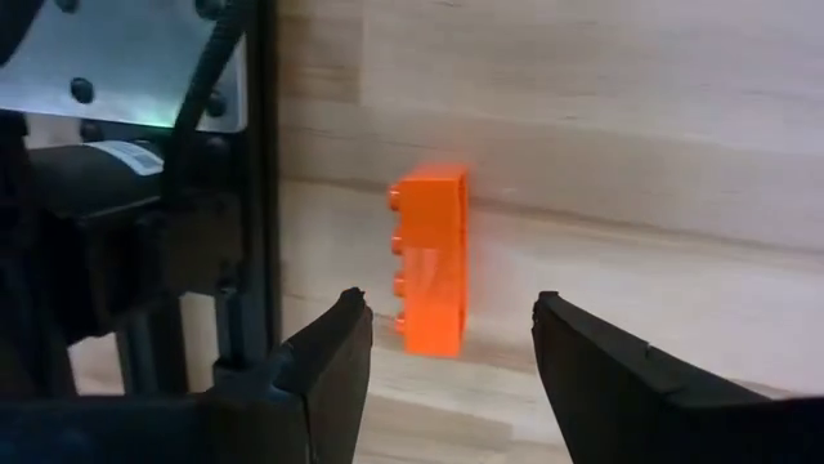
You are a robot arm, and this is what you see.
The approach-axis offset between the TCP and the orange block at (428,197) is 33 mm.
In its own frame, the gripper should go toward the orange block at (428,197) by 6 mm to the left and 21 mm up.
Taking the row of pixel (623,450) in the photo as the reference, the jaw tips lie above it.
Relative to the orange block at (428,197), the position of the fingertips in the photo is lower.
